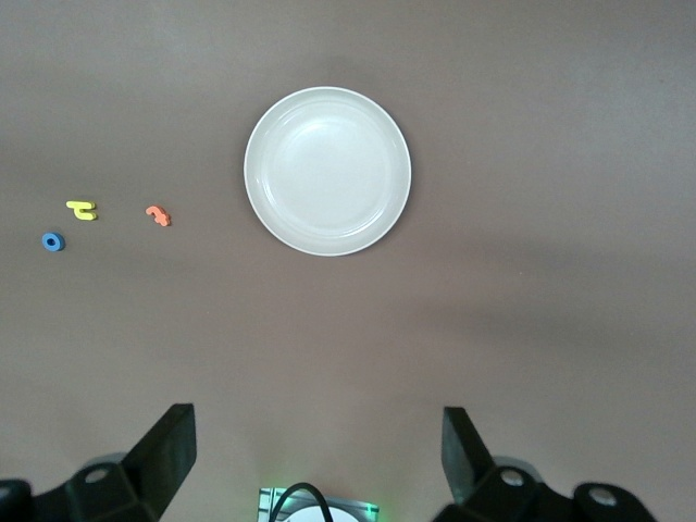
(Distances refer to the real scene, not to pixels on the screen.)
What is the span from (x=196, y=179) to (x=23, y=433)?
0.528 m

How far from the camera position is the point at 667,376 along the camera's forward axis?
0.583m

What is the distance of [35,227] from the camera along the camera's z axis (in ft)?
1.869

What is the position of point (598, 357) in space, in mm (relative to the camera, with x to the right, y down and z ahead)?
(345, 131, 580)

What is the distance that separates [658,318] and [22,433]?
975 mm

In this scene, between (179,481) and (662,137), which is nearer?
(179,481)

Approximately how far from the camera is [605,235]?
53.0cm

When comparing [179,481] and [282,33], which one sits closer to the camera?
[179,481]

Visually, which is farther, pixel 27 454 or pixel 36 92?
pixel 27 454

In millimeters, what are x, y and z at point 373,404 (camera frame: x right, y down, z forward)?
(34, 210, 624)

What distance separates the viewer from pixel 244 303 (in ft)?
1.925

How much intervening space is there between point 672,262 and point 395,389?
1.321 ft

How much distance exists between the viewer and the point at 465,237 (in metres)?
0.540

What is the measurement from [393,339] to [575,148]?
33.5 cm

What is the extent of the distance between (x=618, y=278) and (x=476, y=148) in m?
0.256

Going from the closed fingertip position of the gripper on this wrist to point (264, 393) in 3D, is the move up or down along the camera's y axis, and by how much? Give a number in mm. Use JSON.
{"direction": "down", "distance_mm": 136}

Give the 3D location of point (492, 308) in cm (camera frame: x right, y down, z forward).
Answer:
(19.1, 6.2, 56.8)

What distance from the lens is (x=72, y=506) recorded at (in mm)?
96

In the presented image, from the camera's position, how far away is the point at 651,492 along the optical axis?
64.2 centimetres

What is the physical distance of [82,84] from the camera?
0.509 m

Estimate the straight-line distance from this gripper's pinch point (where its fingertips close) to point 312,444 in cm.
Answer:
53.9

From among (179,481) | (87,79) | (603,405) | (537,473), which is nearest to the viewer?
(179,481)

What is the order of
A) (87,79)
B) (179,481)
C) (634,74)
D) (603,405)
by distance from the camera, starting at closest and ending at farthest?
1. (179,481)
2. (634,74)
3. (87,79)
4. (603,405)

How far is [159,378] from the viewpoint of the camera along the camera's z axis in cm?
63.3

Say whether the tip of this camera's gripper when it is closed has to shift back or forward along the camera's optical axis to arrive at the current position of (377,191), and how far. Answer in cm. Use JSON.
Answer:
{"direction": "forward", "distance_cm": 35.9}

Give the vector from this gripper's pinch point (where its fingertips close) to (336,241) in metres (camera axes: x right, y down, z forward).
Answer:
(-0.007, -0.086, 0.376)

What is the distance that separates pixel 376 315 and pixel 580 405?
32.6cm
